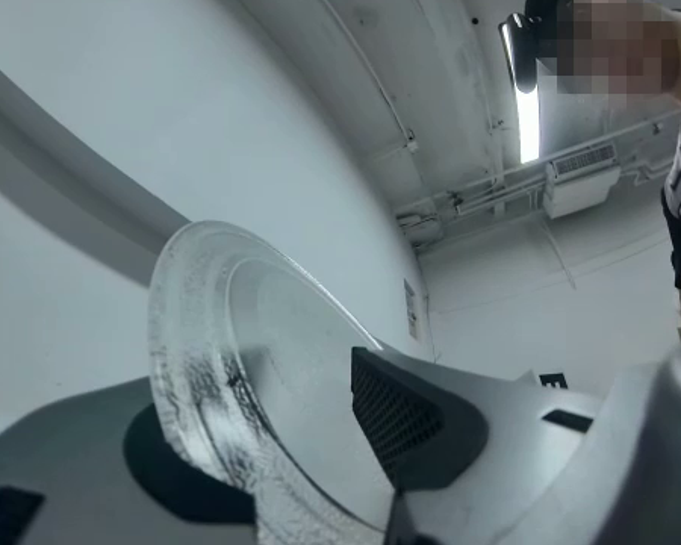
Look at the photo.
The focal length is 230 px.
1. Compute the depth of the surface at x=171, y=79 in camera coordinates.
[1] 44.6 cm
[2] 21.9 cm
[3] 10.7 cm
[1]
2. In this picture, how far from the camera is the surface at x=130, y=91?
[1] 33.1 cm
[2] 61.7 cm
[1]
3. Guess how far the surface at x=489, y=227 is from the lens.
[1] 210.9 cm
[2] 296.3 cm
[2]
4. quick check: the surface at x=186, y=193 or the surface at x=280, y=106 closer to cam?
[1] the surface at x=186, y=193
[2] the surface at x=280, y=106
[1]
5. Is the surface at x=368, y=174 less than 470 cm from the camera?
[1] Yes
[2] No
[1]
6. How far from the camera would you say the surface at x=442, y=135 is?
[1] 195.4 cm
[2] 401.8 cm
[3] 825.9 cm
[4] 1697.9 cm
[1]
